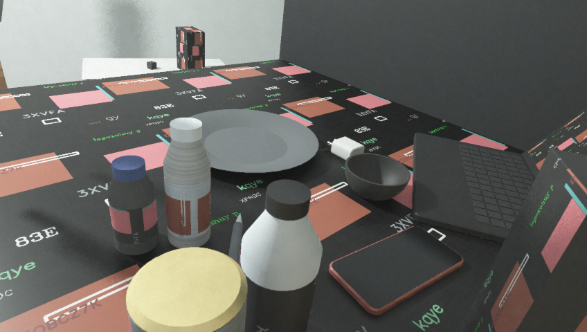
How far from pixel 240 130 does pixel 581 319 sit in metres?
0.551

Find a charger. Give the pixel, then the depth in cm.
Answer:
(345,147), 62.0 cm

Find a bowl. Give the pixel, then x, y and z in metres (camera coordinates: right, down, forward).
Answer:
(376, 173), at (0.127, 0.012, 0.573)

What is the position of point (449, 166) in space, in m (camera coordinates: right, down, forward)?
(0.262, 0.001, 0.629)

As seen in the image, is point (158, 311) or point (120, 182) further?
point (120, 182)

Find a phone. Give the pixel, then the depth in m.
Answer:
[394, 268], 0.404 m

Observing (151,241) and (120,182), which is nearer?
(120,182)

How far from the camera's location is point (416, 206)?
510 millimetres

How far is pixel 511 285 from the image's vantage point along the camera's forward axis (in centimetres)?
26.5

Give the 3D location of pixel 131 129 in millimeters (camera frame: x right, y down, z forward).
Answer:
(-278, -62, 642)

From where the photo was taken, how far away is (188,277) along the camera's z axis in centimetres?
21.4

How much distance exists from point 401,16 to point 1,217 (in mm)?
839

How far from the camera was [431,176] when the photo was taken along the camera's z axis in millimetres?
592

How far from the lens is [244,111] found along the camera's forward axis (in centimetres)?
72.5

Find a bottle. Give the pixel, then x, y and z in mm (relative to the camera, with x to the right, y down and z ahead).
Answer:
(281,261), at (-8, 63, 246)

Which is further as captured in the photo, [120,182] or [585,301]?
[120,182]

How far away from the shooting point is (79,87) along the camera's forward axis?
2.583ft

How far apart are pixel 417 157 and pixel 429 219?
0.594 ft

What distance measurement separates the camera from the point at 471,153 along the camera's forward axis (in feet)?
2.244

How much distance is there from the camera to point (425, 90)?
2.875 ft

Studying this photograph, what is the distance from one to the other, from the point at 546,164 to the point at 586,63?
547mm
